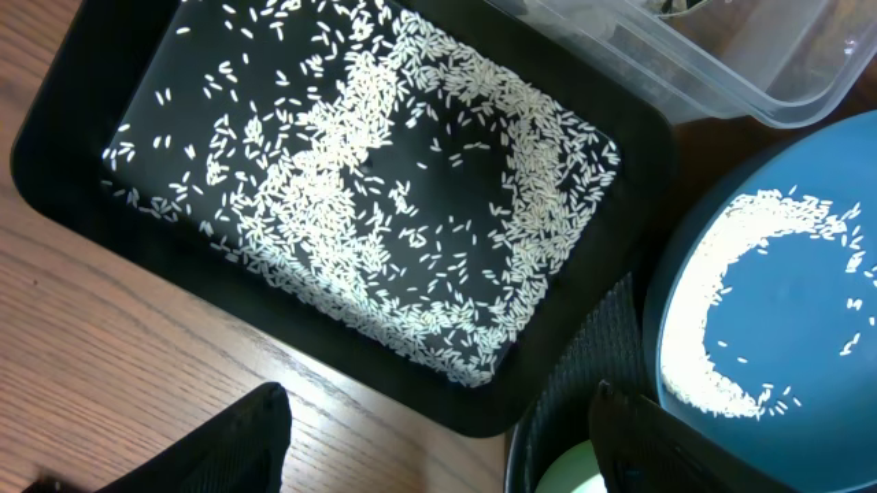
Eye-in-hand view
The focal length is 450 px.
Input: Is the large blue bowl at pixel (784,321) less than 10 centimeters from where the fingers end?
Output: no
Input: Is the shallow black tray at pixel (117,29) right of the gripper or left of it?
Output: Looks like left.
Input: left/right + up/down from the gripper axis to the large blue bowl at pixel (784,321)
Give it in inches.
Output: The sideways and vertical offset from the gripper's axis to the large blue bowl at pixel (784,321) is 8.0 inches to the right and 3.3 inches down.
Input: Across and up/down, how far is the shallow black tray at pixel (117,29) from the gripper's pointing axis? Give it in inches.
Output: It's 6.2 inches to the left and 2.9 inches up.
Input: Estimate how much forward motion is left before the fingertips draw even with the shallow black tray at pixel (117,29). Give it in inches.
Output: Roughly 6.5 inches ahead of the tips.
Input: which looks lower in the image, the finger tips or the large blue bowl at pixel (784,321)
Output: The finger tips are lower in the image.
